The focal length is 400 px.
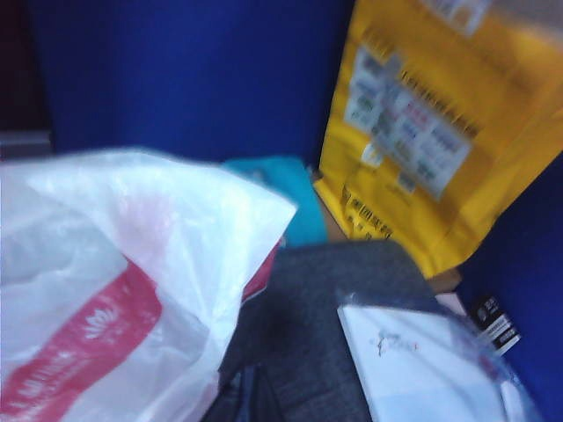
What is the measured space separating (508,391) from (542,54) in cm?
24.3

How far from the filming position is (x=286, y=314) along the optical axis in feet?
0.85

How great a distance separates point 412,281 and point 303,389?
0.474 feet

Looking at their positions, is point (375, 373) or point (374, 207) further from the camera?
point (374, 207)

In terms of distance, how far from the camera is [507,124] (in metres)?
0.25

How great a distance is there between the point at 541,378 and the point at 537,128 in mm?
227

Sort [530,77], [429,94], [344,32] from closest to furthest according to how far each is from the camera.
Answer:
[530,77]
[429,94]
[344,32]

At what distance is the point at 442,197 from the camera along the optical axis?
326mm

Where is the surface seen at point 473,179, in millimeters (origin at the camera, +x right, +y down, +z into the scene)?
(135, -22, 290)

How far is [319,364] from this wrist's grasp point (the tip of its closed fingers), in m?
0.15

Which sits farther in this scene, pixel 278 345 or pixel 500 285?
pixel 500 285

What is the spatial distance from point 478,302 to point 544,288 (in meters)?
0.07

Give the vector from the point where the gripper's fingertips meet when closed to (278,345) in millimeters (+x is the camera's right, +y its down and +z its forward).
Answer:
(4, 45, 147)

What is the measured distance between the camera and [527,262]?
34.9 cm

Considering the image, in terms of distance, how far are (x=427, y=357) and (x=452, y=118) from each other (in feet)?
0.55

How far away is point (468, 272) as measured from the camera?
409mm

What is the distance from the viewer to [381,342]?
0.26 m

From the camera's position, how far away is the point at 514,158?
0.908 feet

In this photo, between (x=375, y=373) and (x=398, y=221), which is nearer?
(x=375, y=373)

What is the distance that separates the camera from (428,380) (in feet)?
0.86

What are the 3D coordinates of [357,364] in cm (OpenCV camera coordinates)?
(4.3, 9.4, 24.4)

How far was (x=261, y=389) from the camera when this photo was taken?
3.38 inches

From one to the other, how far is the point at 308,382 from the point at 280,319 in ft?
0.14

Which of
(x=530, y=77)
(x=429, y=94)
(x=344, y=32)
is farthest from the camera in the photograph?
(x=344, y=32)

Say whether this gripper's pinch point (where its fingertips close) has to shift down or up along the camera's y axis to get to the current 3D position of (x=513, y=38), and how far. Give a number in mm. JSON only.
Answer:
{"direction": "up", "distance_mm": 135}

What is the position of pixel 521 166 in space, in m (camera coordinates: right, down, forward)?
(0.167, -0.031, 0.286)
